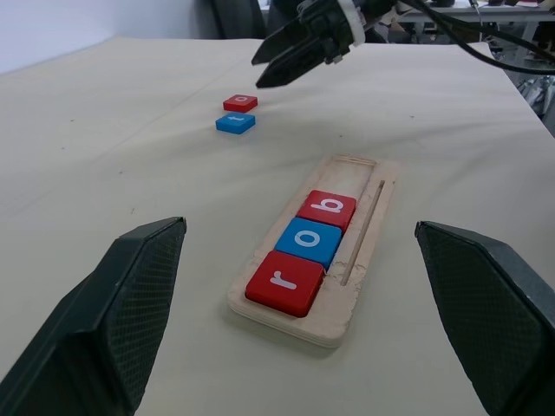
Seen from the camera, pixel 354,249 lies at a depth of 0.179 m.
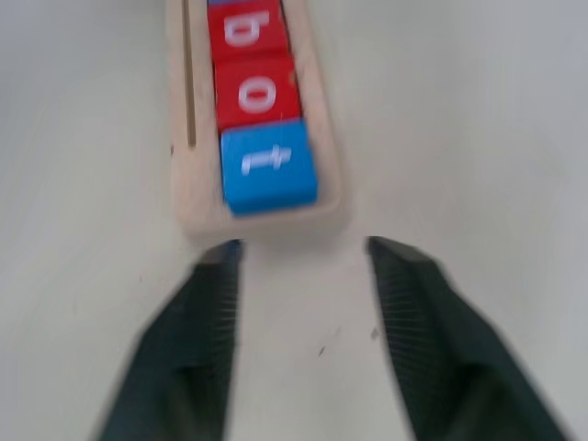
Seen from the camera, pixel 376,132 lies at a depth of 0.140 m.
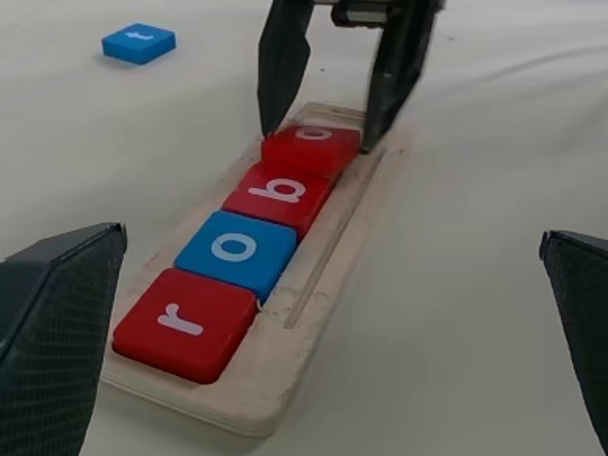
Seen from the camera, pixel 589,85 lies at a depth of 0.313 m.
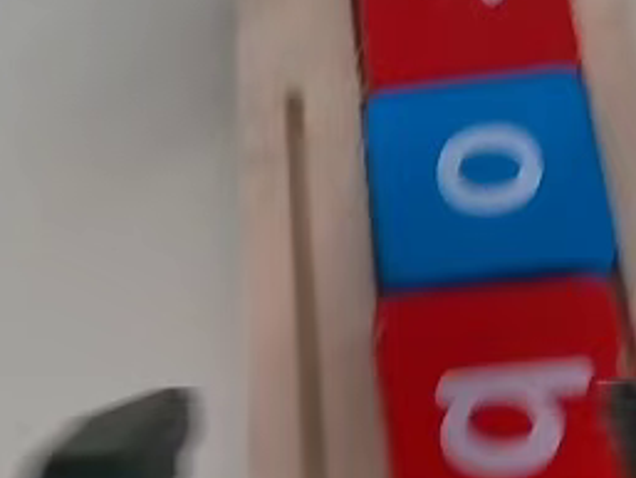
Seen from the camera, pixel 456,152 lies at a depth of 0.130 m.
